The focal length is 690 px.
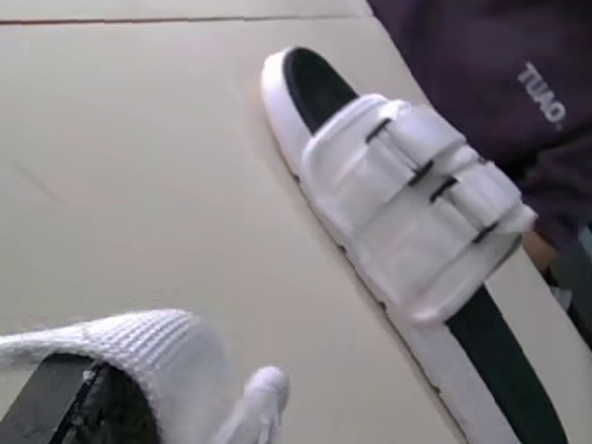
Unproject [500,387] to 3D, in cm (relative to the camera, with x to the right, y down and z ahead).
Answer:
(10.4, 8.4, 33.3)

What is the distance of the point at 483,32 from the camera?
33.12 inches

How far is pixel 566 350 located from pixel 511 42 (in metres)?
0.40

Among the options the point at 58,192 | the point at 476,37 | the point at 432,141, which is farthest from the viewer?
the point at 476,37

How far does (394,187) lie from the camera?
0.32 metres

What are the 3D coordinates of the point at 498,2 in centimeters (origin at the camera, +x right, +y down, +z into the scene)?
(24.5, -26.4, 83.1)

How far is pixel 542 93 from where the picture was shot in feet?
2.77

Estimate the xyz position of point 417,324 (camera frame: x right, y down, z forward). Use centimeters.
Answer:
(5.9, 5.0, 32.5)

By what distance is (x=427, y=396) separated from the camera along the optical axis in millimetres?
325

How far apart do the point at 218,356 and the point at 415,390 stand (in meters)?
0.24

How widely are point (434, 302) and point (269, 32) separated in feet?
0.65

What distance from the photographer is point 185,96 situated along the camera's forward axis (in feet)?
1.02

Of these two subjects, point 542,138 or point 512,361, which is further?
point 542,138

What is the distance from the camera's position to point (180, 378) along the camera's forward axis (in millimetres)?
82

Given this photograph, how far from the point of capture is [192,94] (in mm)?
317

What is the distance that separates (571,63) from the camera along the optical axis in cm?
83.2

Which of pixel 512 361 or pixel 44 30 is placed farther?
pixel 512 361

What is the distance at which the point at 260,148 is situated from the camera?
335 millimetres

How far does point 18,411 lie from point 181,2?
1.023ft

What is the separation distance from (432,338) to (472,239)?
53mm

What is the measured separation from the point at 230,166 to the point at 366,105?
7.1cm

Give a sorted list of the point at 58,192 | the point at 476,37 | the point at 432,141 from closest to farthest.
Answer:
the point at 58,192
the point at 432,141
the point at 476,37

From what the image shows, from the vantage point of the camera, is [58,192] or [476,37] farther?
[476,37]
